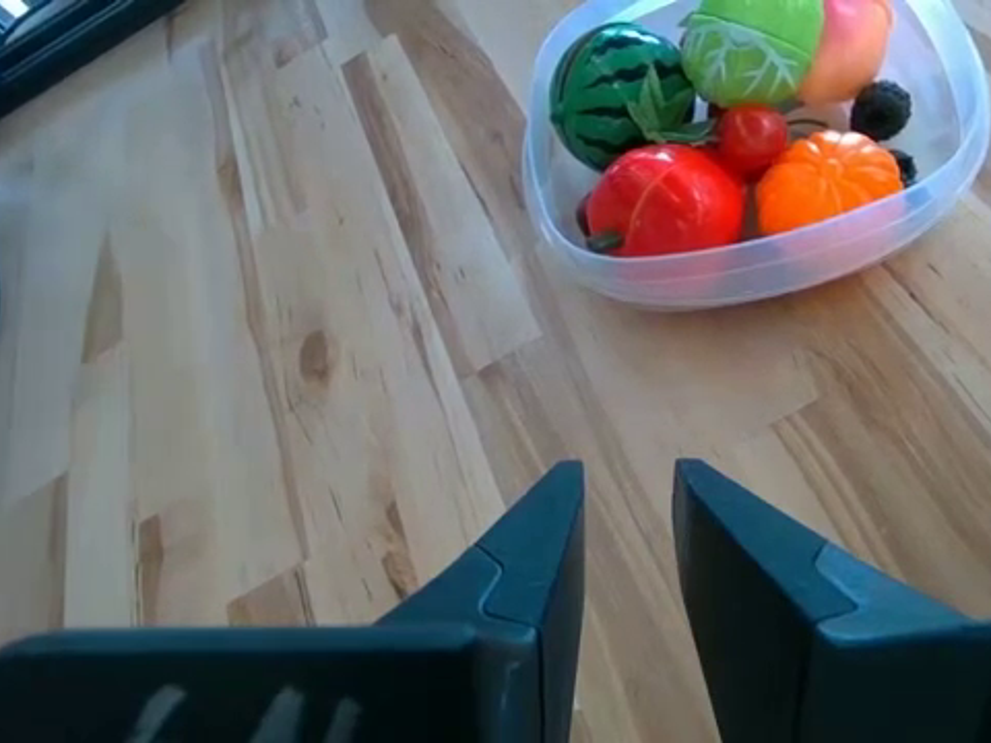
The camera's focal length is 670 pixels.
As a shutter curtain closes across the frame starting from the left, which is hidden last, the striped green ball at (622, 89) or the orange ball at (828, 182)? the orange ball
Is the x-value of the striped green ball at (622, 89) larger than that of the orange ball at (828, 182) in the image? no
